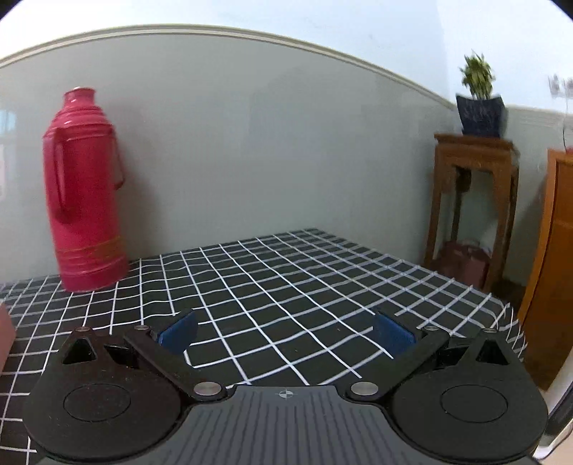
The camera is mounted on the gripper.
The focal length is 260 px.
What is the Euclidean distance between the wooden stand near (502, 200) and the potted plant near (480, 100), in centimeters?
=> 36.3cm
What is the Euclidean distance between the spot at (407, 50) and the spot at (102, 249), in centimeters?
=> 122.1cm
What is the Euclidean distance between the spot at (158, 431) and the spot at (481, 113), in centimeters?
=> 108.4cm
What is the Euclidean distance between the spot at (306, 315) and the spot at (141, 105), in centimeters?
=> 52.8cm
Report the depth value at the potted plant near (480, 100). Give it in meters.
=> 0.650m
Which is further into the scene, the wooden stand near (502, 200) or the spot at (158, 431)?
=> The wooden stand near (502, 200)
